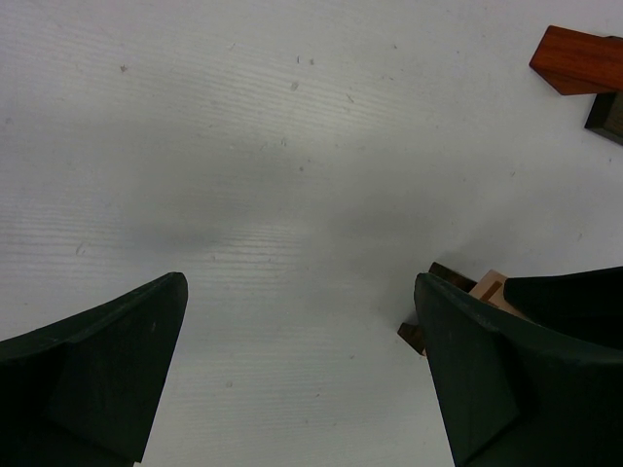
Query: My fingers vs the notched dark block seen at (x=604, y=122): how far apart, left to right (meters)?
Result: right by 0.222
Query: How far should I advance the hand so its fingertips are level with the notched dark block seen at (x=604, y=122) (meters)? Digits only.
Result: 0.166
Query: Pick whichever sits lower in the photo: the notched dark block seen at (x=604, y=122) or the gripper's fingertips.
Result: the gripper's fingertips
